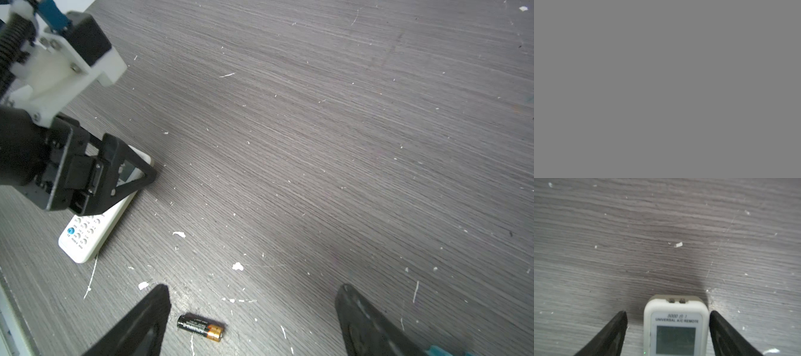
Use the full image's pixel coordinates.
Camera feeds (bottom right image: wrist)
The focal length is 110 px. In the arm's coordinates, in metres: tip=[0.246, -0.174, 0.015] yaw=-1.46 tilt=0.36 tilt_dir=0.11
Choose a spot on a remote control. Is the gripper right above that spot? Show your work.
Remote control: at (676, 331)
Going straight down, the gripper lands at: (665, 318)
Offset right in the picture ≈ 0.008 m
Offset up in the picture ≈ 0.000 m
Picture right, in the arm's axes = (cos(yaw), sin(yaw)) = (cos(-1.46), sin(-1.46)) = (0.111, -0.994)
Picture up, in the arm's axes = (-sin(yaw), cos(yaw)) = (0.994, 0.111)
Move = offset right * picture right + offset up * picture up = 0.008 * (0.111, -0.994) + 0.000 * (0.994, 0.111) = (0.001, -0.008) m
New position = tip + move = (0.246, -0.174) + (0.001, -0.008) = (0.247, -0.182) m
Distance to move = sqrt(0.001^2 + (-0.008)^2) = 0.008 m
Lined up (within 0.02 m)? 0.008 < 0.02, so yes
